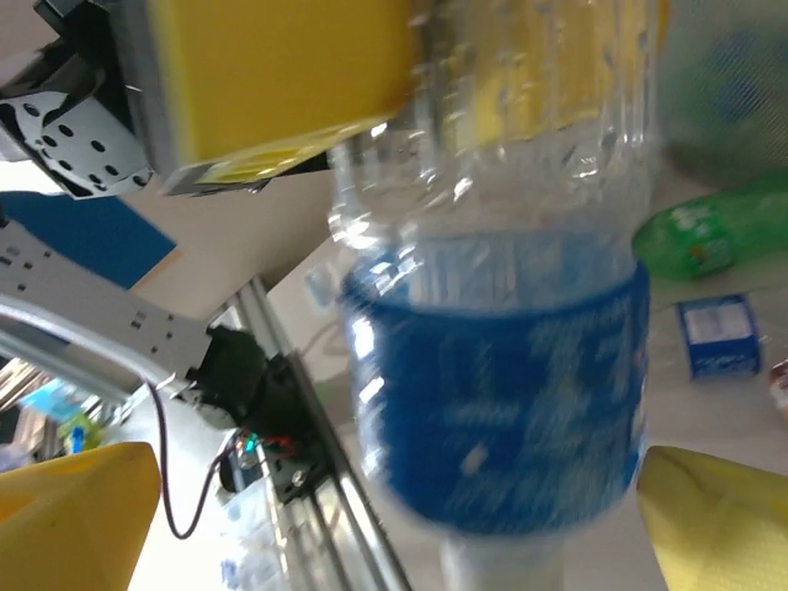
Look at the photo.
- would 20 centimetres of forward travel leave the gripper short of the green bottle
- yes
- Would you need to slide right to line up with the green bottle?
- yes
